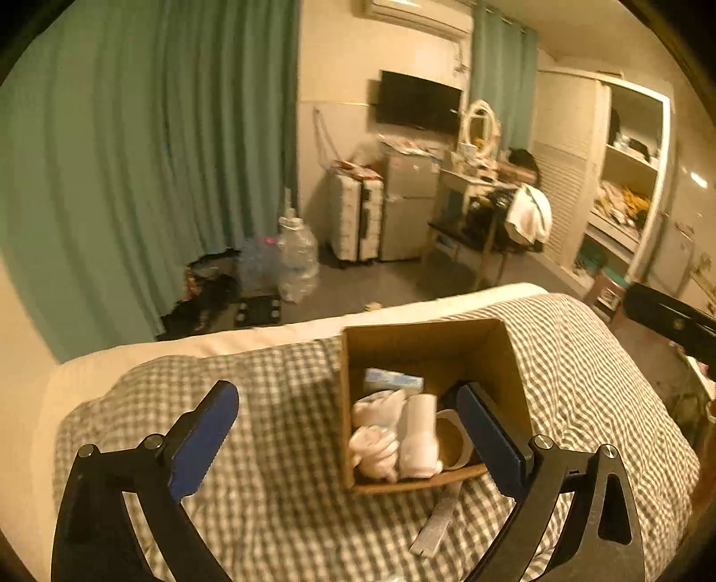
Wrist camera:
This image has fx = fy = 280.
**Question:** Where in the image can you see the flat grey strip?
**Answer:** (x=436, y=524)

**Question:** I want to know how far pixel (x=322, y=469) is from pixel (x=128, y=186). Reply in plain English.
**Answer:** Pixel (x=128, y=186) lies at a distance from pixel (x=322, y=469) of about 141.3 centimetres.

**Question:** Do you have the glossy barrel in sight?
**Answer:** no

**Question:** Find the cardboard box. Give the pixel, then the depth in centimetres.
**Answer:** (x=425, y=340), 35.9 centimetres

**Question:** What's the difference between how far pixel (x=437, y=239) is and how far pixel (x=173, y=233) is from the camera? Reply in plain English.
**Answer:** The front-to-back separation from pixel (x=173, y=233) back to pixel (x=437, y=239) is 75.2 centimetres.

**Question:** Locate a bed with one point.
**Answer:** (x=278, y=394)

